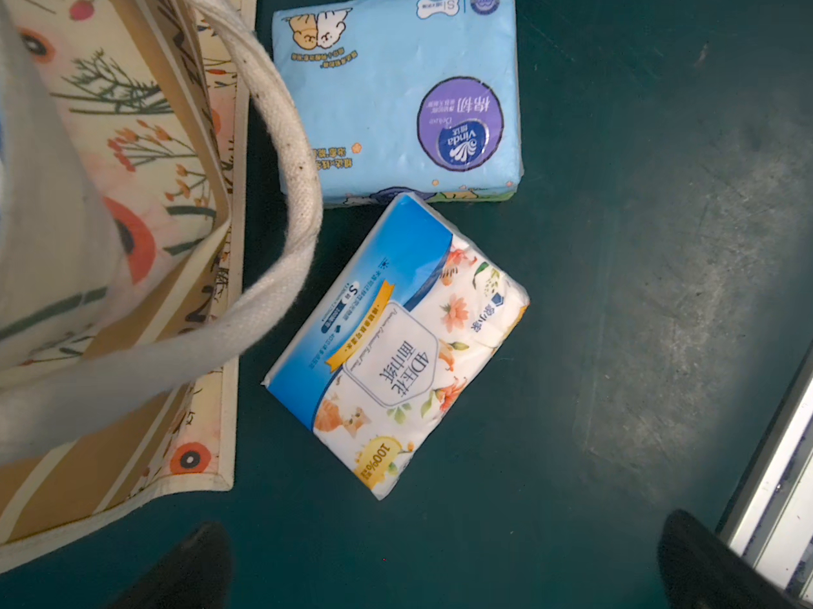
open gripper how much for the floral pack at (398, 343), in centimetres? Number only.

8.3

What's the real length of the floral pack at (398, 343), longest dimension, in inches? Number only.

4.9

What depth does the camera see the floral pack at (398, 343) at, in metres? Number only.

0.219

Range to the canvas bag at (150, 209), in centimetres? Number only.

14.4

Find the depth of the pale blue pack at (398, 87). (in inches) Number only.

9.2

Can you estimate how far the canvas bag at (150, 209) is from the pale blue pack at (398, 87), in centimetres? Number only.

13.7

